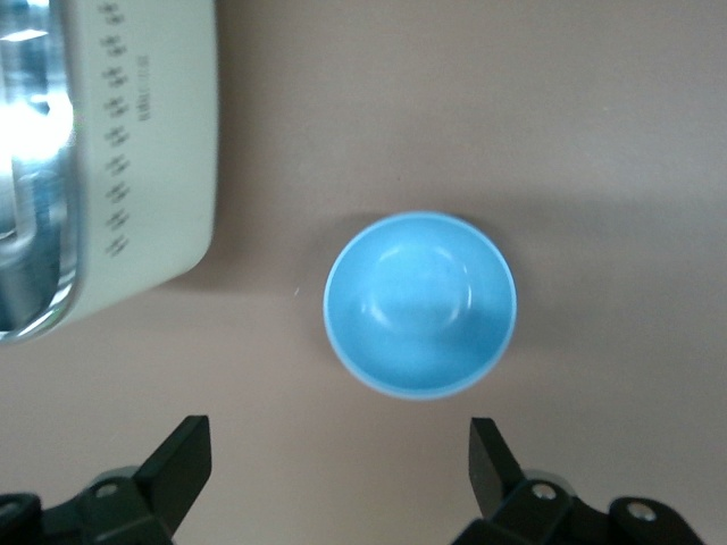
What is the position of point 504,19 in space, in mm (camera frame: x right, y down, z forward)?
(100, -187, 317)

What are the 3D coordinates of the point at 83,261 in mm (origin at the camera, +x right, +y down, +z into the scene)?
(-127, -7, 196)

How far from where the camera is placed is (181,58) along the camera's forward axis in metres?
0.26

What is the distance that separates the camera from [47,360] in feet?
1.29

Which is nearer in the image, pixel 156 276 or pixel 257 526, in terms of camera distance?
pixel 156 276

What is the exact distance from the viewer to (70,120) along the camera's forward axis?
0.18 m

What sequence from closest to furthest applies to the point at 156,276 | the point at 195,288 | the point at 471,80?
the point at 156,276
the point at 471,80
the point at 195,288

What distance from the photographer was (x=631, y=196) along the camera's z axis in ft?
1.11

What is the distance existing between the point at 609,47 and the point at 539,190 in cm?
11.1

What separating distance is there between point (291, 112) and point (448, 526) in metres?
0.39

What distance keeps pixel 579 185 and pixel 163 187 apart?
0.968ft

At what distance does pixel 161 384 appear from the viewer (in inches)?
15.39

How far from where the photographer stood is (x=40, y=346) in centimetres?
39.0

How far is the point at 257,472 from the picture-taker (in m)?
0.40

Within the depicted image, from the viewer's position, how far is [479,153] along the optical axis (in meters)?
0.34

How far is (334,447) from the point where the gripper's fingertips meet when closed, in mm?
249

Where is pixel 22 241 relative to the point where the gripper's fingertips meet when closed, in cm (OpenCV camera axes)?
(-13.7, -7.8, 2.2)

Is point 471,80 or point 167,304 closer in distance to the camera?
point 471,80

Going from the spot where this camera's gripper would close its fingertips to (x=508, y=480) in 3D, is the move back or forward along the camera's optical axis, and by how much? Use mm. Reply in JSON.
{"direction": "back", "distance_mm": 50}

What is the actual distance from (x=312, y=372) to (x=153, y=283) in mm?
156

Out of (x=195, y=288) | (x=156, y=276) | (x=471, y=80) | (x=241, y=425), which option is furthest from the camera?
(x=241, y=425)

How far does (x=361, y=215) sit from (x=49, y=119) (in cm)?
21.6

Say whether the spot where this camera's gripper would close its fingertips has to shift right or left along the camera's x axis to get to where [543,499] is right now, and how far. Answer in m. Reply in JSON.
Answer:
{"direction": "right", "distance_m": 0.051}

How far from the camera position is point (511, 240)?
0.35m

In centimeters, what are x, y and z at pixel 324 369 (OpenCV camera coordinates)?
(-3.7, 8.0, 38.1)

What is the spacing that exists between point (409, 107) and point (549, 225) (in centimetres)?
14.3

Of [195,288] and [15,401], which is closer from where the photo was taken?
[195,288]
